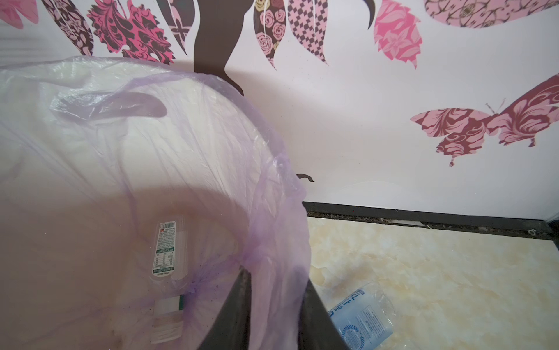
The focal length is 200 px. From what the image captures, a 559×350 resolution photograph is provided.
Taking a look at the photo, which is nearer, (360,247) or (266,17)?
(266,17)

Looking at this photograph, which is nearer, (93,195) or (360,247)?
(93,195)

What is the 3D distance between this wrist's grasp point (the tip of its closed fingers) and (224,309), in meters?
0.03

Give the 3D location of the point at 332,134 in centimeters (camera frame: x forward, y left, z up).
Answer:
(30.7, -9.5, 4.6)

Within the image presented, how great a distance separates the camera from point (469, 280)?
1.094ft

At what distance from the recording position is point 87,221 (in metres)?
0.22

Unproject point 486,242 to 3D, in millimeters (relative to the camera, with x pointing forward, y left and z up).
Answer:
(363, -399, -132)

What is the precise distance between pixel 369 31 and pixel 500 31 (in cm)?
11.8

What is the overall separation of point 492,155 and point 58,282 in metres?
0.58

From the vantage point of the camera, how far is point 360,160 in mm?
343

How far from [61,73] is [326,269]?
1.392 feet

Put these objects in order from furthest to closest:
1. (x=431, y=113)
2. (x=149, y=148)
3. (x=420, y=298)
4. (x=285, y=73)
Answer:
(x=420, y=298) > (x=431, y=113) > (x=285, y=73) > (x=149, y=148)

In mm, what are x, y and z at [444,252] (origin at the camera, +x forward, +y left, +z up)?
(358, -316, -147)

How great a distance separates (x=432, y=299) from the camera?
322 mm

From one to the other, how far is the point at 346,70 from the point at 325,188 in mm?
237

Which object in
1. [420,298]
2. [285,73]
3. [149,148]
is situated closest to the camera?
[149,148]

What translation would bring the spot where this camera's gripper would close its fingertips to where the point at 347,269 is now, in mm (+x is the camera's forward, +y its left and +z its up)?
(258, -138, -124)

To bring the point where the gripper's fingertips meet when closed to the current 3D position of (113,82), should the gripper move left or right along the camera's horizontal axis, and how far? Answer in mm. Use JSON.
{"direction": "left", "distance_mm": 147}

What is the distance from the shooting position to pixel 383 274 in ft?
1.13

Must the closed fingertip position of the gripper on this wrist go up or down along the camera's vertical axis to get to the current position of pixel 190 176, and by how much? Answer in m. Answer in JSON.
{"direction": "up", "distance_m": 0.039}

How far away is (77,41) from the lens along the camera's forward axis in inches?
9.20

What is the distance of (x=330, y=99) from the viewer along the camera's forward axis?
10.21 inches

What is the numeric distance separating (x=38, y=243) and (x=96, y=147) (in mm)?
97

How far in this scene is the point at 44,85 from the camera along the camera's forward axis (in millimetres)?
179

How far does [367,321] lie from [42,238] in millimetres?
384

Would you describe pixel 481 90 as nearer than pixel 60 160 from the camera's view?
No

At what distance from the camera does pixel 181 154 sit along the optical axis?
0.22 metres
